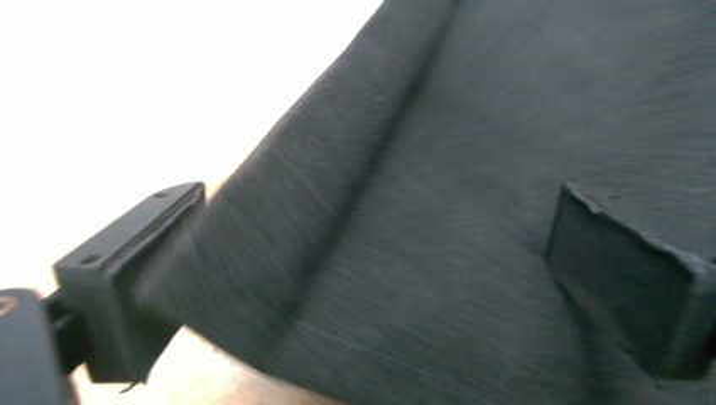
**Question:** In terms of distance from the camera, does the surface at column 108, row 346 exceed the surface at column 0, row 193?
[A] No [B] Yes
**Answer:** [A]

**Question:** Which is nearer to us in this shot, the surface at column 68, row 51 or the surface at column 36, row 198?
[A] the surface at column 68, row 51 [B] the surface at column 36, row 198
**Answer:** [B]

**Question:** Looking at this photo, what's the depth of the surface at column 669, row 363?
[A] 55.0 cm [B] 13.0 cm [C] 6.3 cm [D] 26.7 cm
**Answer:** [C]

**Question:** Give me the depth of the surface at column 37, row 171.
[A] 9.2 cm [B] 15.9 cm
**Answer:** [B]

